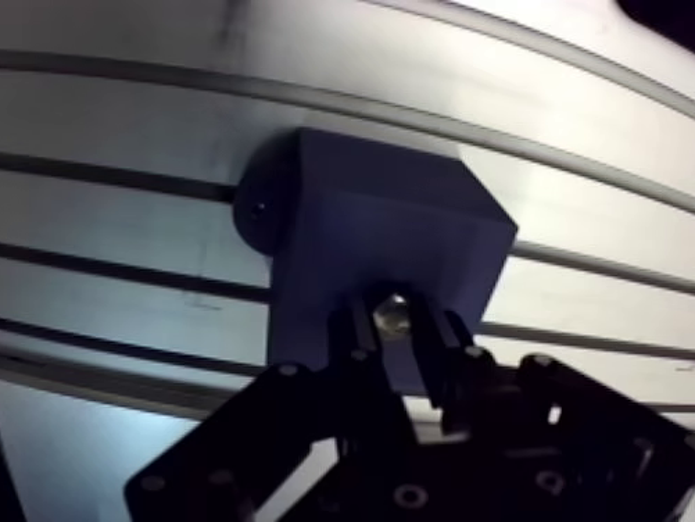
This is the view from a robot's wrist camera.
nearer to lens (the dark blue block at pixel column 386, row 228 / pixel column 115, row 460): The dark blue block at pixel column 386, row 228.
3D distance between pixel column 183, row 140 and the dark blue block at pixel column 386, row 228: 10.5 cm.
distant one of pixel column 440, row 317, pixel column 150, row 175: Pixel column 150, row 175.
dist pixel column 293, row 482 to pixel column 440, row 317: 20.9 cm.
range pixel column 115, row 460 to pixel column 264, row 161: 21.4 cm.
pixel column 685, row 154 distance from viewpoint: 24.4 cm.
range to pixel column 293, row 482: 31.9 cm.
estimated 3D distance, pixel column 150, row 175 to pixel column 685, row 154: 27.7 cm.
